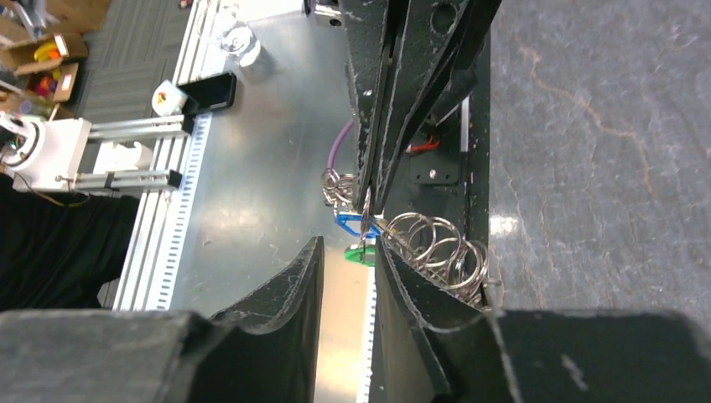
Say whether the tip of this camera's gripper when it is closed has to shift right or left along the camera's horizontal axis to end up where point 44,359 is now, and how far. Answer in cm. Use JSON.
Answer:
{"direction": "left", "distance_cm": 2.5}

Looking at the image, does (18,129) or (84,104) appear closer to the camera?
(18,129)

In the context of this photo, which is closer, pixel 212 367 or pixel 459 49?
pixel 212 367

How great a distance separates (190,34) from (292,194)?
0.473 m

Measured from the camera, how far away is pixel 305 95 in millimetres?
629

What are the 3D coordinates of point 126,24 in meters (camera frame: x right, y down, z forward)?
(-1.460, -1.137, 2.292)

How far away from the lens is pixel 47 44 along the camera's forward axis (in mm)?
2280

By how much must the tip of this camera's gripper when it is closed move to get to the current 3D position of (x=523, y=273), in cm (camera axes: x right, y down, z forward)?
(21.2, 7.0, 29.7)

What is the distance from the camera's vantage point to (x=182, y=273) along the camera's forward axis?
1.994 feet

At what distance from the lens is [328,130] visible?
1.947ft

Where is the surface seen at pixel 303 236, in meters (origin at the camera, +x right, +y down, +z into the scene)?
(-0.077, 0.052, 0.554)

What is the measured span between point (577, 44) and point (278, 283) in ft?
1.904

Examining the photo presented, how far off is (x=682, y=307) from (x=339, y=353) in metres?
0.400

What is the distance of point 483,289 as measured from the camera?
18.12 inches

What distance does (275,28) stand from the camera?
0.698 meters

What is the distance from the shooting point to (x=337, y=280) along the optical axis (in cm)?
51.8

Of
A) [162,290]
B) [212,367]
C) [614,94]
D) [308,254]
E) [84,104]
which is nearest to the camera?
[212,367]

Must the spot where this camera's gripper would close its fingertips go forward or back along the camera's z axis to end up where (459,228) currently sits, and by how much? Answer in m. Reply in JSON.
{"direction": "forward", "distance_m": 0.335}

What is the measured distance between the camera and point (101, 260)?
0.836 m

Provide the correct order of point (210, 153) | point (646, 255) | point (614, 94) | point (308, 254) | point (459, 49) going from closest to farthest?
point (308, 254) < point (459, 49) < point (646, 255) < point (614, 94) < point (210, 153)

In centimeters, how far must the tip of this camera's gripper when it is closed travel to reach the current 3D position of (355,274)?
37.3

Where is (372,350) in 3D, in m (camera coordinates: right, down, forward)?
(0.025, 0.195, 0.474)

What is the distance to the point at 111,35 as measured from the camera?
2.305m

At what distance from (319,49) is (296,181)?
0.821 ft

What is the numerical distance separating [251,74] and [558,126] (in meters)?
0.531

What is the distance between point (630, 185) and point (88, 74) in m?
2.832

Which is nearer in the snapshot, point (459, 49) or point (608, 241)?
point (459, 49)
